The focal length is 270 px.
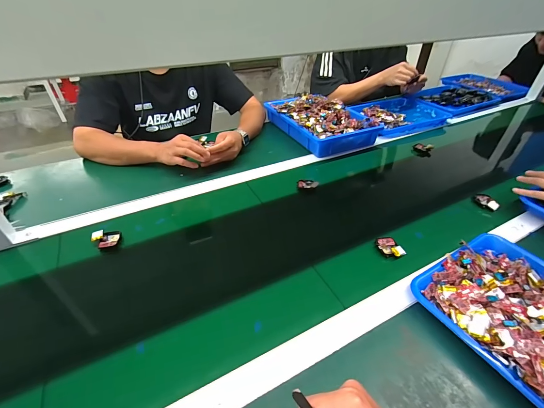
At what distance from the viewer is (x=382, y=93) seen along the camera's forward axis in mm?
1342

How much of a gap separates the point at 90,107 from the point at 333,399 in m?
0.884

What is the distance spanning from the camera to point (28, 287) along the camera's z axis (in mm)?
570

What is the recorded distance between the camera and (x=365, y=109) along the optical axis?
3.317 feet

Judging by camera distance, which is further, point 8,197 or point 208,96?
point 208,96

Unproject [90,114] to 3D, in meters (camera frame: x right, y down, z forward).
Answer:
(-0.504, -0.249, 0.758)

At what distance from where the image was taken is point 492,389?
33.2cm

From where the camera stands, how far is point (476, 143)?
1.585 metres

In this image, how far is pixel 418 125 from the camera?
963mm

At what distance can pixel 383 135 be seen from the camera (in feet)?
2.984

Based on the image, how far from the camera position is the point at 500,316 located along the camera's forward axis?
0.380 meters

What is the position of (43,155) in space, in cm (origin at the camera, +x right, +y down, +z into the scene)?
(-171.6, -36.2, 205.3)

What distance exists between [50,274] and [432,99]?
4.705ft

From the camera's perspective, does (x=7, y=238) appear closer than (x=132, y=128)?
Yes

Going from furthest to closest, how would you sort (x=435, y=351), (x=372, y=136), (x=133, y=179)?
(x=372, y=136), (x=133, y=179), (x=435, y=351)

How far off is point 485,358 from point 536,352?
5.3cm

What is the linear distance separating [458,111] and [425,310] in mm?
951

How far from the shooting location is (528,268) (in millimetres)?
425

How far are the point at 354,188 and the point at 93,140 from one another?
107.7cm

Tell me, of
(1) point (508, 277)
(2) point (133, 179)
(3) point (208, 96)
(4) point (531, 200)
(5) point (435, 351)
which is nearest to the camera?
(5) point (435, 351)

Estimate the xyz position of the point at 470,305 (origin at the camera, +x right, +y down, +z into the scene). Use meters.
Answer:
(0.285, 0.145, 0.394)
